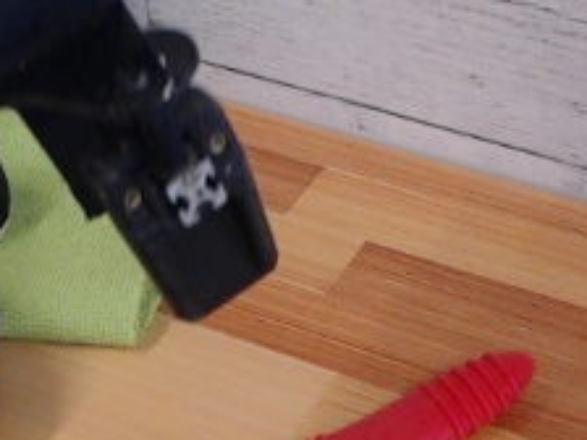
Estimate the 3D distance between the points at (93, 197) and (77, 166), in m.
0.01
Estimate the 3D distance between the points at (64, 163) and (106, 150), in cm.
7.3
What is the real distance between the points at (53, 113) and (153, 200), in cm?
7.0
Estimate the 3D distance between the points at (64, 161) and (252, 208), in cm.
7.1
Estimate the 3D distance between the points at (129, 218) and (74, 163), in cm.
7.3
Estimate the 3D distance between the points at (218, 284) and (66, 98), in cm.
5.9
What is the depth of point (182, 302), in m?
0.33
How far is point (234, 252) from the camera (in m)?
0.34
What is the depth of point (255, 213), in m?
0.33
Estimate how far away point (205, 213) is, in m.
0.33
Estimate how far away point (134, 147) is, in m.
0.30
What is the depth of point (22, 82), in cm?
30.6
